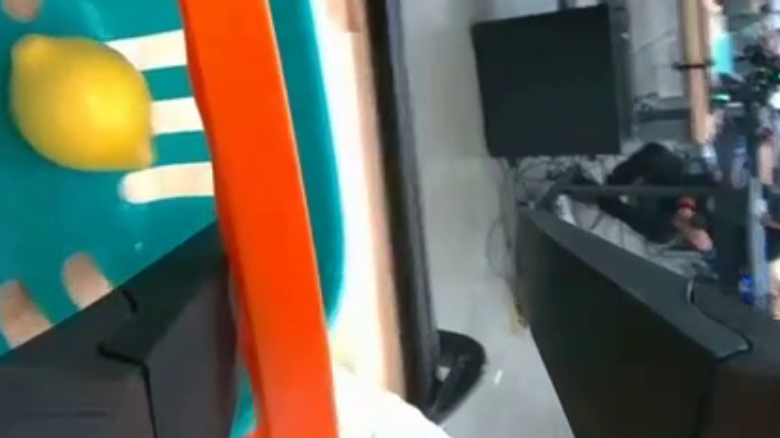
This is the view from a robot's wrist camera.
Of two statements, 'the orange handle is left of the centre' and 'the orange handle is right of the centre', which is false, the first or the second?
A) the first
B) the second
B)
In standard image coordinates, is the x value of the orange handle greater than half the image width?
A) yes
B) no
B)
